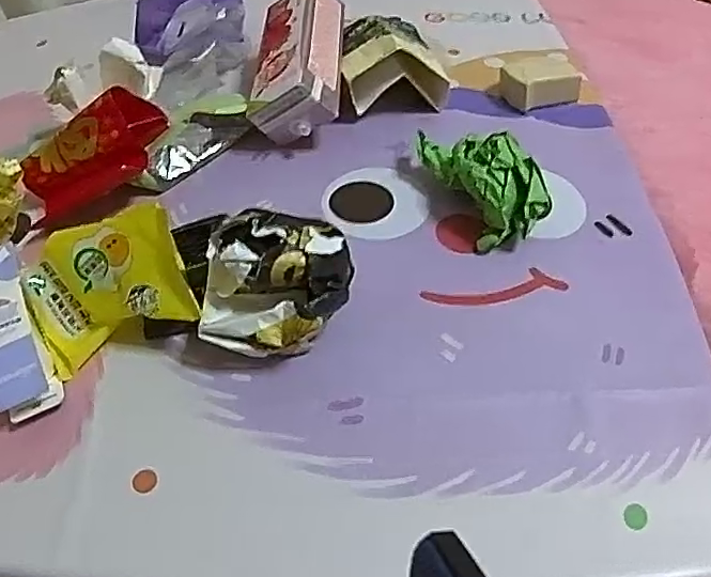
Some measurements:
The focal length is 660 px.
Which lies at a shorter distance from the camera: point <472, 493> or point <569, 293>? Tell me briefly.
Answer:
Between point <472, 493> and point <569, 293>, the one closer to the camera is point <472, 493>.
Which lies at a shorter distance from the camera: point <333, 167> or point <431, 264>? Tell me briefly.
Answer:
Between point <333, 167> and point <431, 264>, the one closer to the camera is point <431, 264>.
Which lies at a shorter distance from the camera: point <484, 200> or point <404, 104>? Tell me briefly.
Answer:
Between point <484, 200> and point <404, 104>, the one closer to the camera is point <484, 200>.
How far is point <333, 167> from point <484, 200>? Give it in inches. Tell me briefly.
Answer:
Going straight from point <333, 167> to point <484, 200> covers 4.5 inches.
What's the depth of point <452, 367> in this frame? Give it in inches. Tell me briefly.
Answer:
The range from the camera to point <452, 367> is 12.9 inches.
